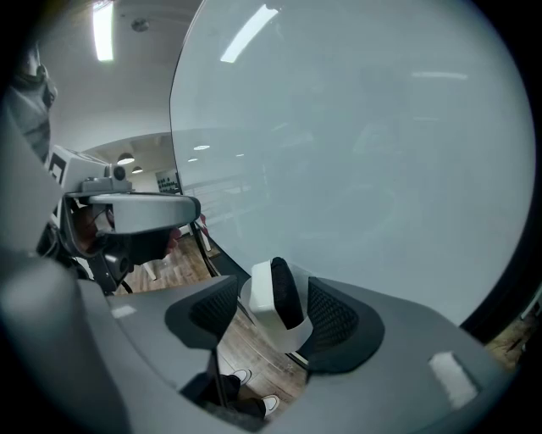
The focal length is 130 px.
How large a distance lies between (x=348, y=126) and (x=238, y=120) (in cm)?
13.6

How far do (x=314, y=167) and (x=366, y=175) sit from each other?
3.9cm

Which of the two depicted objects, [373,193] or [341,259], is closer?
[373,193]

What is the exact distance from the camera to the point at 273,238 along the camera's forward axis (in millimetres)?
169

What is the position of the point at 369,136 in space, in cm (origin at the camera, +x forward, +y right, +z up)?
(6.0, 6.1, 4.9)

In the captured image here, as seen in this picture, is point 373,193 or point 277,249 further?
point 277,249

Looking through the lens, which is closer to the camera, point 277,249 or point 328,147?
point 328,147

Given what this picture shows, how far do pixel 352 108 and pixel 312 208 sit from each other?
3.21 inches

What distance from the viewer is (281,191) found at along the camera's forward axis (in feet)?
0.427

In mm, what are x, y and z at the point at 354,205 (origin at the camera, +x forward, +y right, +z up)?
(82, 59, 7)

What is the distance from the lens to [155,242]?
0.375ft

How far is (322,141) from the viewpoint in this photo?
84 millimetres

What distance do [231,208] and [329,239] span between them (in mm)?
183

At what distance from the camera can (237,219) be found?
230 millimetres

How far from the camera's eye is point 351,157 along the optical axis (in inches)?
2.89

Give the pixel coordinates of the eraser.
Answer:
[276, 302]

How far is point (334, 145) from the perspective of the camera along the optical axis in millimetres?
79

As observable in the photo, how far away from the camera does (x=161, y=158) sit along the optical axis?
2961 millimetres
